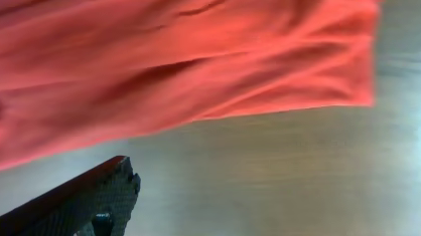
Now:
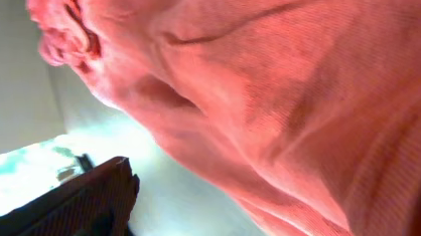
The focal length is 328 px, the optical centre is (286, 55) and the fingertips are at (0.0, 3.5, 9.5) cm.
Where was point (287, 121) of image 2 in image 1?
[291, 8]
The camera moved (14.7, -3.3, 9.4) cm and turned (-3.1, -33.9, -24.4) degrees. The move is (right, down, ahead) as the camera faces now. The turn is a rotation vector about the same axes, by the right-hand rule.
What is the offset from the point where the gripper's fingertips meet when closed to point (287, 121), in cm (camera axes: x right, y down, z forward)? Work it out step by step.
Match in image 1: (291, 8)
Lens distortion: small
Corrected for the turn = (291, 8) rotated by (3.1, 33.9, 24.4) degrees = (539, 33)
Parallax in x = 539 - 287 = 252 px
Pixels from centre = 539 - 286 = 253 px
Depth = (focal length · move right - pixels from centre · move ahead) / parallax = (328 · 14.7 - 253 · 9.4) / 252 = (4821.6 - 2378.2) / 252 = 2443.4 / 252 = 9.7 cm
Right of the camera = (x - centre x) · depth / focal length = (287 - 286) · 9.7 / 328 = 0.0 cm
Down from the camera = (y - centre y) · depth / focal length = (121 - 55) · 9.7 / 328 = 2.0 cm
Offset = (right, down, depth) - fingertips = (0.0, 2.0, 9.7) - (0.0, 3.5, 9.5) = (0.0, -1.5, 0.2) cm
Between the fingers? maybe
